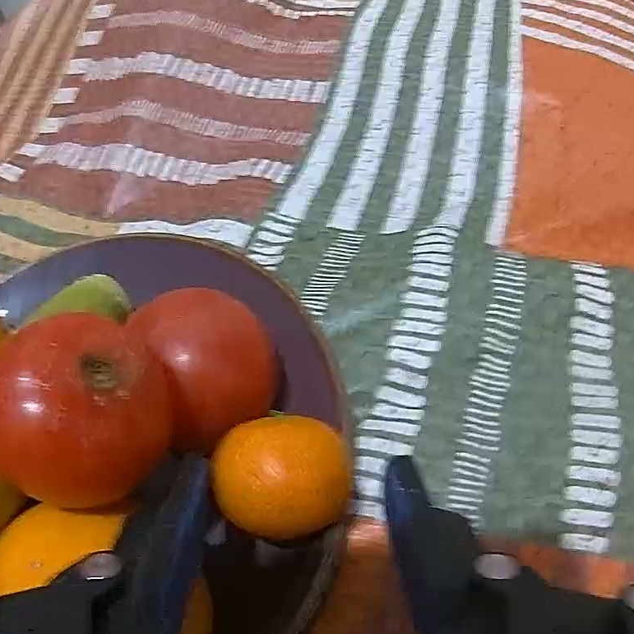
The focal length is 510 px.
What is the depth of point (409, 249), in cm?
19.2
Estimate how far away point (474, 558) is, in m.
0.08
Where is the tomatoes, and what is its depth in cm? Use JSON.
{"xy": [78, 406], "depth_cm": 9.4}
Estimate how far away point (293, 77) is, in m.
0.27
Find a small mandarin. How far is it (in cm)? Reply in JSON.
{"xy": [281, 478], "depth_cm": 11.0}
